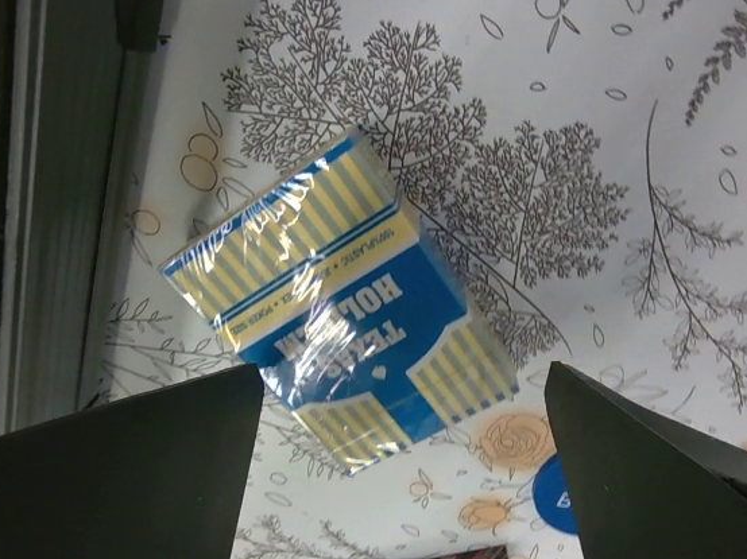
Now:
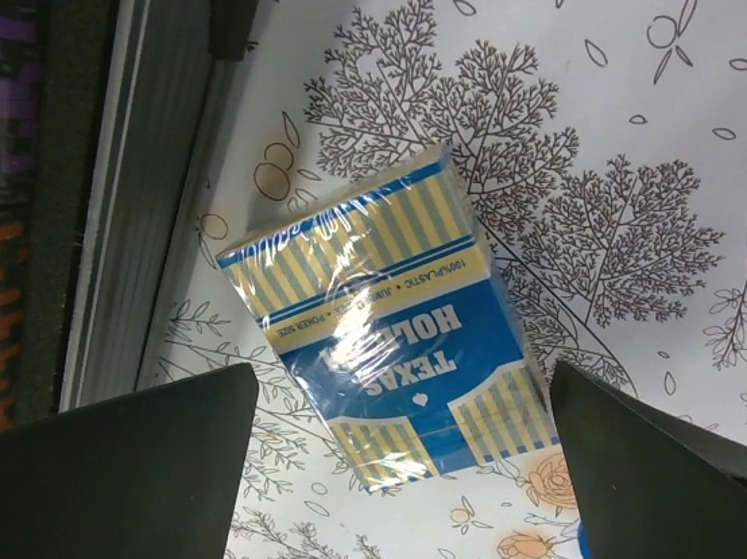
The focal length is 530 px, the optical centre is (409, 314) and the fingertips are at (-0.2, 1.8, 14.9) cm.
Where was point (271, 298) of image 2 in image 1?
[218, 298]
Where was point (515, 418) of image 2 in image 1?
[472, 374]
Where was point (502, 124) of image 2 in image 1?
[413, 100]
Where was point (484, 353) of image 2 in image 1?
[429, 315]
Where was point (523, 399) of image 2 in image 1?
[476, 354]
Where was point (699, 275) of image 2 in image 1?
[611, 229]
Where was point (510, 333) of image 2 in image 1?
[449, 291]
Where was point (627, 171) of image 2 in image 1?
[534, 136]
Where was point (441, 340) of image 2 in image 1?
[386, 310]
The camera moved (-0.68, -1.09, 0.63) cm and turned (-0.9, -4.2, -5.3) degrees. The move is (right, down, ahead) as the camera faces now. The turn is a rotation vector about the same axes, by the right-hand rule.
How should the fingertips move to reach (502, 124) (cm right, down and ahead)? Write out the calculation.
In image 1: (413, 100)
Lens distortion: small
Without the rotation = (413, 100) rotated by (0.9, 4.2, 5.3) degrees = (472, 92)
Parallax in y = 92 - 124 = -32 px
Pixels from centre = 92 - 314 = -222 px
Depth = (focal length * move down - pixels from centre * move ahead) / parallax = (530 * (-1.09) - (-222) * 0.63) / (-32) = (-577.7 - (-139.86)) / (-32) = -437.84 / (-32) = 13.7 cm
Right of the camera = (x - centre x) * depth / focal length = (502 - 409) * 13.7 / 530 = 2.4 cm
Down from the camera = (y - centre y) * depth / focal length = (124 - 314) * 13.7 / 530 = -4.9 cm
Offset = (right, down, depth) - fingertips = (2.4, -4.9, 13.7) - (-0.2, 1.8, 14.9) = (2.6, -6.7, -1.2) cm
Would closing now pinch that exact spot? no
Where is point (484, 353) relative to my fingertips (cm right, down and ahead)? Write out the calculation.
In image 1: (429, 315)
Lens distortion: small
Without the rotation = (429, 315) rotated by (0.9, 4.2, 5.3) degrees = (468, 310)
Parallax in y = 310 - 353 = -43 px
Pixels from centre = 310 - 314 = -4 px
Depth = (focal length * move down - pixels from centre * move ahead) / parallax = (530 * (-1.09) - (-4) * 0.63) / (-43) = (-577.7 - (-2.52)) / (-43) = -575.18 / (-43) = 13.4 cm
Right of the camera = (x - centre x) * depth / focal length = (484 - 409) * 13.4 / 530 = 1.9 cm
Down from the camera = (y - centre y) * depth / focal length = (353 - 314) * 13.4 / 530 = 1.0 cm
Offset = (right, down, depth) - fingertips = (1.9, 1.0, 13.4) - (-0.2, 1.8, 14.9) = (2.1, -0.8, -1.5) cm
Would closing now pinch that exact spot? maybe
